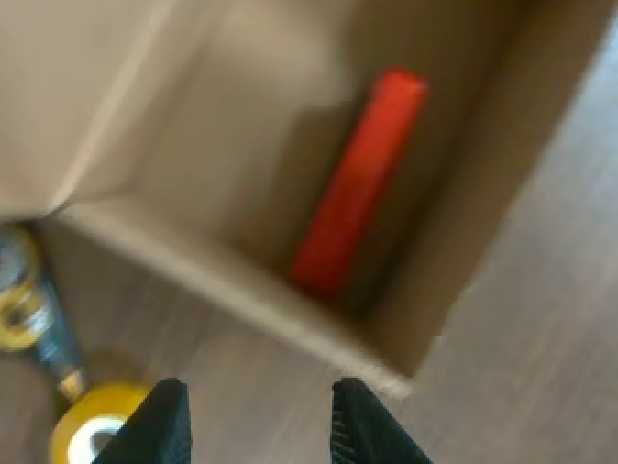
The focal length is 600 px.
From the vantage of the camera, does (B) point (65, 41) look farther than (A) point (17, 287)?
No

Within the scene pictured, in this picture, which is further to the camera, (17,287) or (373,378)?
(17,287)

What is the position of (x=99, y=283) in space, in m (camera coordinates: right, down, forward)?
(-0.104, 0.025, 0.290)

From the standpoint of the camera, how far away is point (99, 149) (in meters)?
0.19

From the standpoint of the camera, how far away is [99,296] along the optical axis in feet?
0.95

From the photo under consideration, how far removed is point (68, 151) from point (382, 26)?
0.17 meters

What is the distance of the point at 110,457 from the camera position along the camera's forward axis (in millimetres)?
68

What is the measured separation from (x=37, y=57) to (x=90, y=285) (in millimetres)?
134

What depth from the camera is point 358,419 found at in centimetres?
8.0

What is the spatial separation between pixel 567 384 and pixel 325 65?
20.5 centimetres

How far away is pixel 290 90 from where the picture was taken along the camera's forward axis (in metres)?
0.29

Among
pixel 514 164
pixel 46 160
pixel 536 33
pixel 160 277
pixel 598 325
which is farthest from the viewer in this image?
pixel 598 325

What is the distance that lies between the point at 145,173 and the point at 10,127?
10.2 cm

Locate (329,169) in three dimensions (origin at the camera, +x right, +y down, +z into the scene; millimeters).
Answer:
(9, -31, 295)

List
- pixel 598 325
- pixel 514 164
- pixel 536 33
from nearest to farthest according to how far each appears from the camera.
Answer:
pixel 514 164 → pixel 536 33 → pixel 598 325

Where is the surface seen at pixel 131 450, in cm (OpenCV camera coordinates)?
(-2.1, 2.5, 7.0)

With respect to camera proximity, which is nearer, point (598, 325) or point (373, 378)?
point (373, 378)

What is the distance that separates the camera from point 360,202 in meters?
0.26

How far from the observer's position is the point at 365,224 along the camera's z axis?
0.870 feet

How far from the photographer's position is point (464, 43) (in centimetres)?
29.5

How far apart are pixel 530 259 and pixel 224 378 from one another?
0.17m

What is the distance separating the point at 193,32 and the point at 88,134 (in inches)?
3.27

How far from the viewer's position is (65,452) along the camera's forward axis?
27.8 cm
